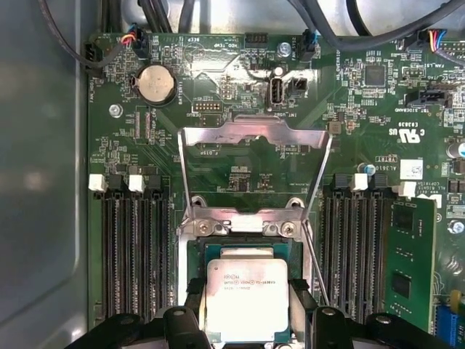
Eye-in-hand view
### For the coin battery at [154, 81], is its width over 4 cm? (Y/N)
N

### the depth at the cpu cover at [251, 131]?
about 16.2 cm

